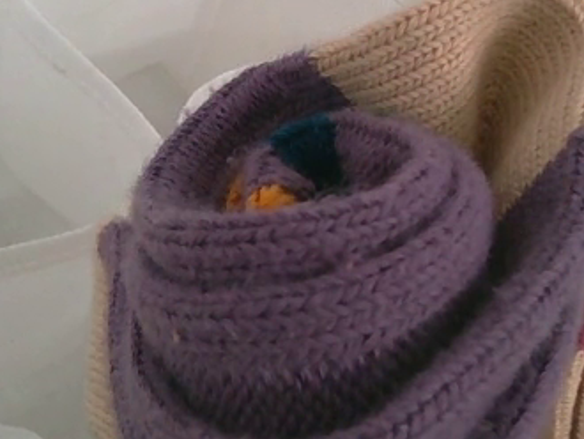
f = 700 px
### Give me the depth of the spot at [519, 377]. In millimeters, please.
Roughly 68 mm.

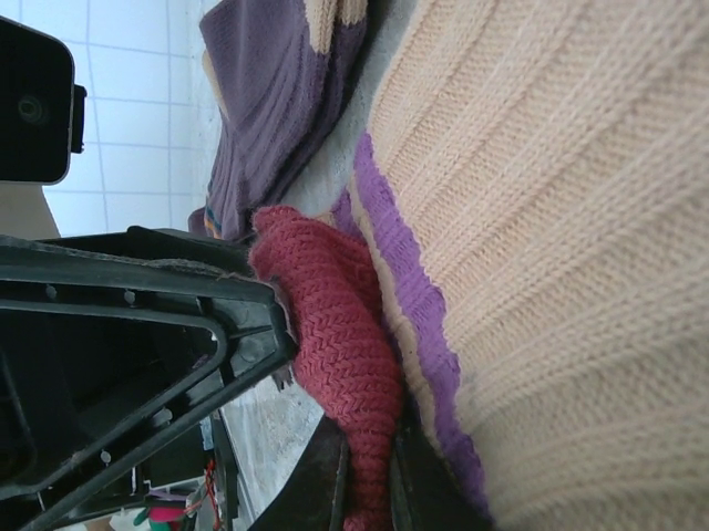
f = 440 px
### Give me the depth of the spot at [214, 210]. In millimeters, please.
Roughly 298 mm.

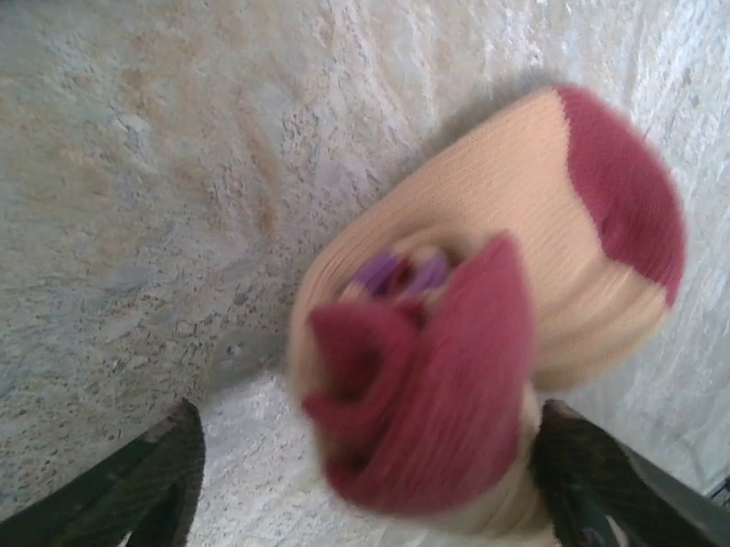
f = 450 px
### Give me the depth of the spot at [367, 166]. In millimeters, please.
Roughly 106 mm.

